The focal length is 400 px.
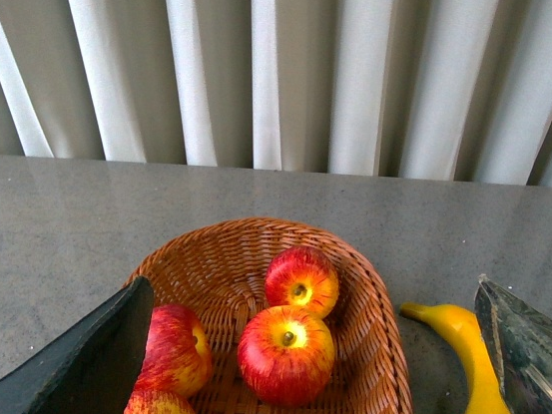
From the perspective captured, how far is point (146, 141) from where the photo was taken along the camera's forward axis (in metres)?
0.70

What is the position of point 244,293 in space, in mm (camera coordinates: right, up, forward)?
(-33, -91, 417)

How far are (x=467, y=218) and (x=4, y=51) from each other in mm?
735

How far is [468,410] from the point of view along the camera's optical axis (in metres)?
0.30

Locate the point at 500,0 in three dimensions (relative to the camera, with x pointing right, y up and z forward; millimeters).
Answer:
(299, 275, 527)

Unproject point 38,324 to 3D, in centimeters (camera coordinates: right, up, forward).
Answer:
(-23.9, -11.9, 39.6)

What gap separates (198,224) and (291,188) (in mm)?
174

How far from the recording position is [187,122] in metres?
0.66

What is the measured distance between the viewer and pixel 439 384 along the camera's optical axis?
344 mm

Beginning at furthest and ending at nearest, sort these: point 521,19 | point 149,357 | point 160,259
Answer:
point 521,19 > point 160,259 > point 149,357

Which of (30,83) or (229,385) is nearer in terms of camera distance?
(229,385)

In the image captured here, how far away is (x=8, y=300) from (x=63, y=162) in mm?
369

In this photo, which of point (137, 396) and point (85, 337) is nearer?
point (85, 337)

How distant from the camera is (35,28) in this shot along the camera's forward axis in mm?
597

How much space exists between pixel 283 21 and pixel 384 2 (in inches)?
5.43

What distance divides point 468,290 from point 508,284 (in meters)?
0.05

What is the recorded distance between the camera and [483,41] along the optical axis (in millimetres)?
546

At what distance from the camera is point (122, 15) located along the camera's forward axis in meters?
0.58

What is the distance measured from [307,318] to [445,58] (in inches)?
17.89

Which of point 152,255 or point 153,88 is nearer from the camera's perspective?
point 152,255

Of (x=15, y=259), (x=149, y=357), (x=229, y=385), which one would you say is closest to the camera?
(x=149, y=357)

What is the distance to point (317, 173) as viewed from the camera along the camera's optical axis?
0.70 metres

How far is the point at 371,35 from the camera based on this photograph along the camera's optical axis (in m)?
0.56
